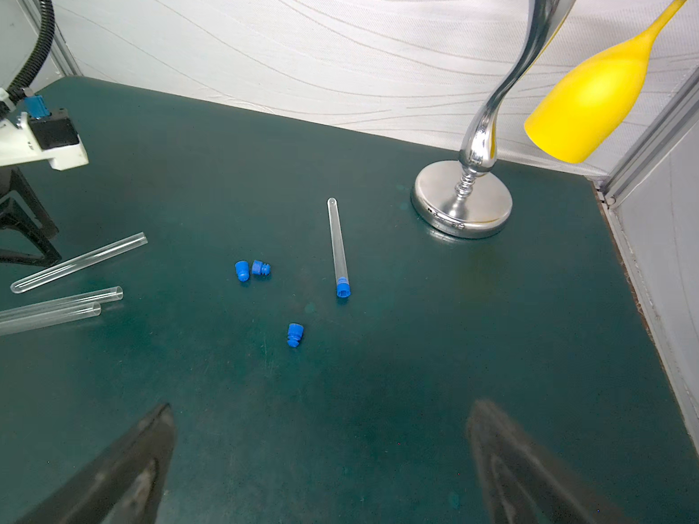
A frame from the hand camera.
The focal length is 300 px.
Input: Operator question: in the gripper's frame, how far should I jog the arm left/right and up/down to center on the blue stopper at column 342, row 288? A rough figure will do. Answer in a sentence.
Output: You'd move 2 cm right and 11 cm down.
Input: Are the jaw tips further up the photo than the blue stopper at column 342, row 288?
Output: No.
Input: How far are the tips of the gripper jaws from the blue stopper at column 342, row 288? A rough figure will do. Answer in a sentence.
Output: It's 27 cm.
